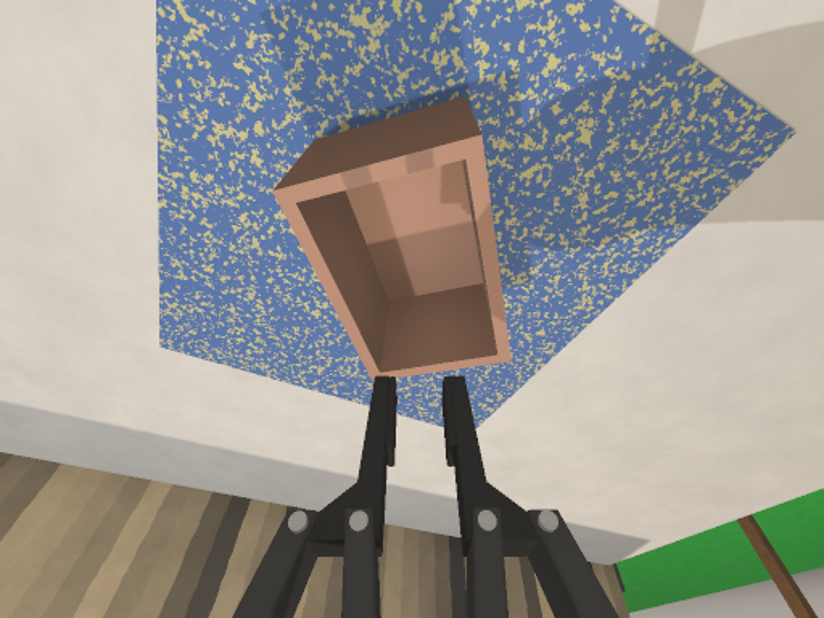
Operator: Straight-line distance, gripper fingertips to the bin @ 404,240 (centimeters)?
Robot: 13.1 centimeters
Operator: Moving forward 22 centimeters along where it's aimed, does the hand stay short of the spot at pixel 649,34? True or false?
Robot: False
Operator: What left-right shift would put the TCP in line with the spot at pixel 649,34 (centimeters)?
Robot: Right by 10.8 centimeters
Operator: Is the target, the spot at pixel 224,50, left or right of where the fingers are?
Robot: Left
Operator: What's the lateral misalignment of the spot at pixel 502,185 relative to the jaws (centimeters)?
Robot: Right by 5.2 centimeters
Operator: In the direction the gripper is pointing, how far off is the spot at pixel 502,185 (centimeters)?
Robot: 13.1 centimeters
